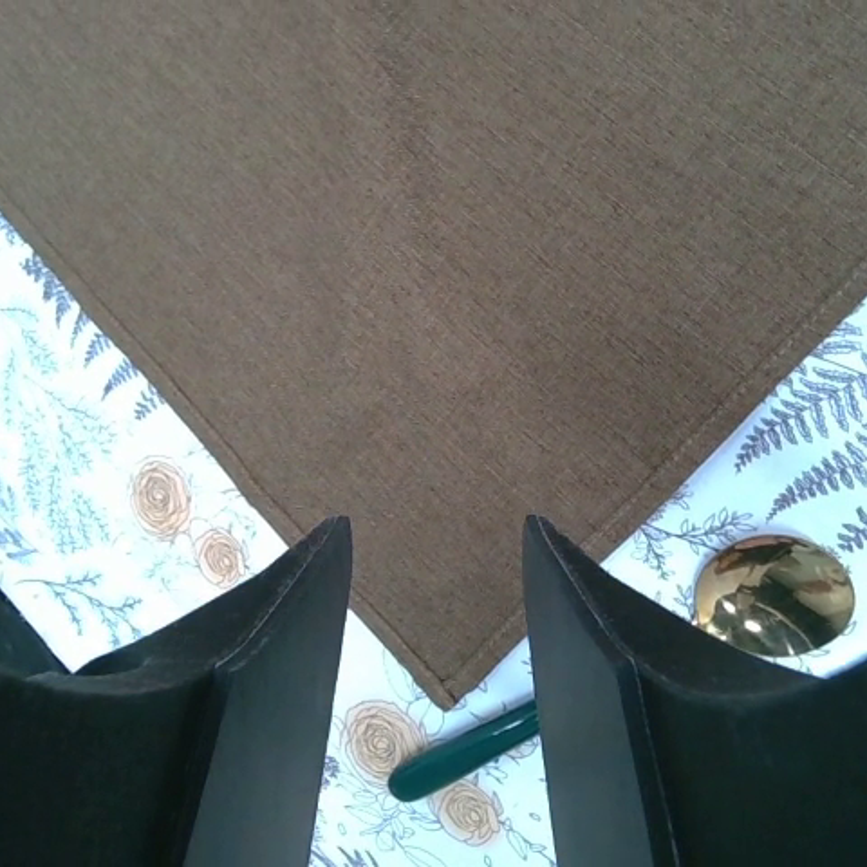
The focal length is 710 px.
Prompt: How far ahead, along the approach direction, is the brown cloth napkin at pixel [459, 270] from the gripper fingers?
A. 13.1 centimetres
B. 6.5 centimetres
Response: A.

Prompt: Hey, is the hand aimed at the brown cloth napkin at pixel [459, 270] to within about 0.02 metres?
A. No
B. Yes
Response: A.

